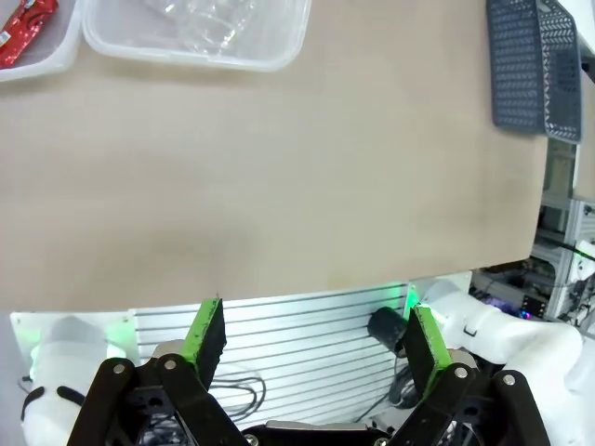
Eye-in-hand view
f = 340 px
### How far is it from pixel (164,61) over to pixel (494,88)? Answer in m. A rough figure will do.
My estimate is 0.57 m.

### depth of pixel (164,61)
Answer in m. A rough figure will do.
Approximately 0.33 m.

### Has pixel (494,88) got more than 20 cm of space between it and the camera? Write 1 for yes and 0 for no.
1

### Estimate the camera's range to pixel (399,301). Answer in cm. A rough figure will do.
Pixel (399,301) sits about 76 cm away.

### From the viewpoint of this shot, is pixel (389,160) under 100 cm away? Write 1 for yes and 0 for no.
1

